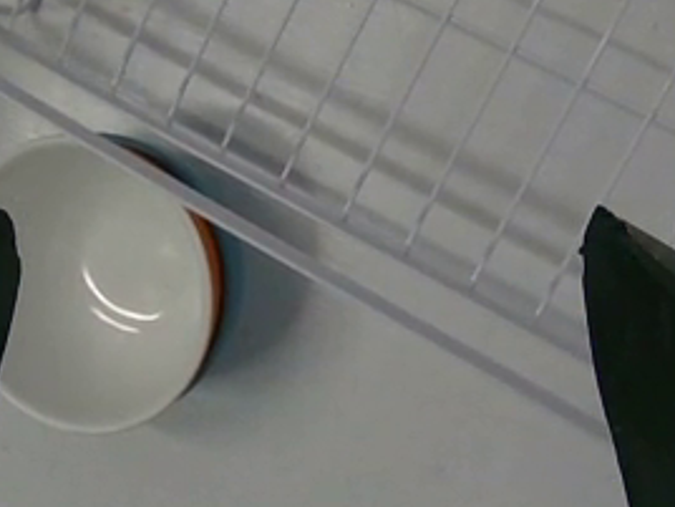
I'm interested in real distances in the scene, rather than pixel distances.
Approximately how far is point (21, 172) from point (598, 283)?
0.307 m

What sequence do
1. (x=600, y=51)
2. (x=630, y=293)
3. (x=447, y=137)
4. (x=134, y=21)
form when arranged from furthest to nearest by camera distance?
(x=134, y=21) > (x=447, y=137) > (x=600, y=51) > (x=630, y=293)

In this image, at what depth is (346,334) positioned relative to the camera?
426 millimetres

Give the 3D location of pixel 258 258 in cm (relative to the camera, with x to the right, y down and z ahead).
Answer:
(-3.4, 0.1, 43.0)

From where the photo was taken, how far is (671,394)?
11.2cm

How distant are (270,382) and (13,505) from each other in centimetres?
14.9

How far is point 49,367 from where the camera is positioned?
420 mm

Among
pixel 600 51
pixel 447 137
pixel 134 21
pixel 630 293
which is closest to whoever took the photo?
pixel 630 293

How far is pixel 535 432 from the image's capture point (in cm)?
41.1

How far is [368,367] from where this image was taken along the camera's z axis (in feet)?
1.398

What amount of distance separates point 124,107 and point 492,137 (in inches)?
6.30

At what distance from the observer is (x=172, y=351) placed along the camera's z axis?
0.421m

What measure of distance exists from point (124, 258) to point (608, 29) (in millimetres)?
222

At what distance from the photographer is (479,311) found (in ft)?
1.342

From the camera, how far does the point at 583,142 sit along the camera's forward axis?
1.265 feet

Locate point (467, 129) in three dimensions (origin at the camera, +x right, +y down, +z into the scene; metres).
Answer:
(0.052, -0.049, 0.393)

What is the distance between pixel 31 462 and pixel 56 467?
0.014 m

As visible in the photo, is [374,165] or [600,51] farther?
[374,165]

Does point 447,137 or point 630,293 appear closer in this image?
point 630,293

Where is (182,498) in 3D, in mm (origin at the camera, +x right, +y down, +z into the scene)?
(-69, 108, 462)

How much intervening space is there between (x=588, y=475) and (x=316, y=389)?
0.379ft

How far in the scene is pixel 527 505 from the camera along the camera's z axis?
418mm
